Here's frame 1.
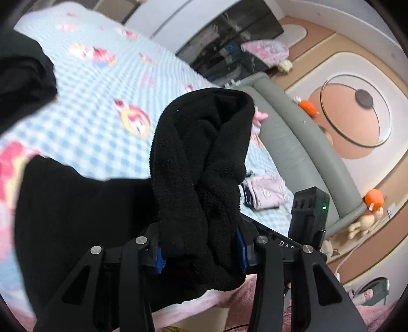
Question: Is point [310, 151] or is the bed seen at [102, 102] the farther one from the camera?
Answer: That's point [310, 151].

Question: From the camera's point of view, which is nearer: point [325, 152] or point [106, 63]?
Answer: Looks like point [106, 63].

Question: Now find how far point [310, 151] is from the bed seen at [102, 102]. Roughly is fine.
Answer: Estimated: 1021 mm.

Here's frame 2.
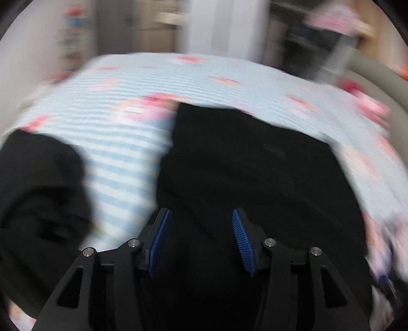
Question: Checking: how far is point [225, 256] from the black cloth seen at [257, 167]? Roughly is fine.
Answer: The distance is about 109 mm.

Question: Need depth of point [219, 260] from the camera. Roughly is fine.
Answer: Maybe 117 mm.

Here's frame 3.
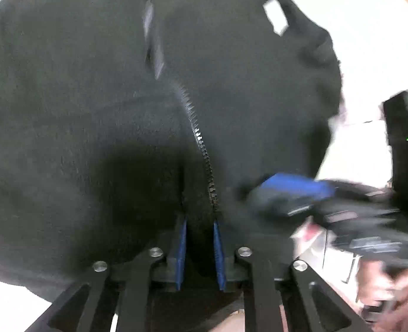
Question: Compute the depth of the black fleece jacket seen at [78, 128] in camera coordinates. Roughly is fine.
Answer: Approximately 109 mm.

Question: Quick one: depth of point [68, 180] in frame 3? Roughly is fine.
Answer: 103 mm.

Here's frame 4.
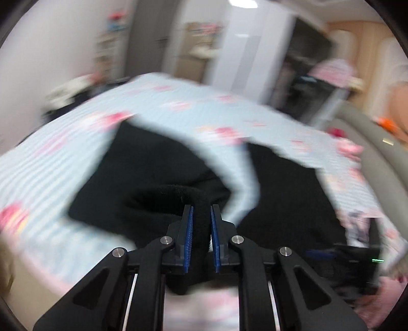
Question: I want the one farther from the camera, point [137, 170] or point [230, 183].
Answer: Probably point [230, 183].

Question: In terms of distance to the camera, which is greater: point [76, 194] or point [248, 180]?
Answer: Point [248, 180] is deeper.

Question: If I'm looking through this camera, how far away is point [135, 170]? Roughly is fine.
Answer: Roughly 376 mm.

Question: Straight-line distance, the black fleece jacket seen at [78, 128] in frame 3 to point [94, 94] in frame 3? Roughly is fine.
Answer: Roughly 30 mm in a straight line.

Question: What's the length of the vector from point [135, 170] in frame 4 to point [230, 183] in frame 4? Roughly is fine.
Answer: About 262 mm apart.

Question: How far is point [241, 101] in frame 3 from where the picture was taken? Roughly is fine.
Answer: It's roughly 170 mm from the lens.

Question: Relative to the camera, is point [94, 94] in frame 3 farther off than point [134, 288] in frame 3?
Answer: yes

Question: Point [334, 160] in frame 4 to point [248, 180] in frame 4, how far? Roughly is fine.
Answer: The distance is about 778 mm.

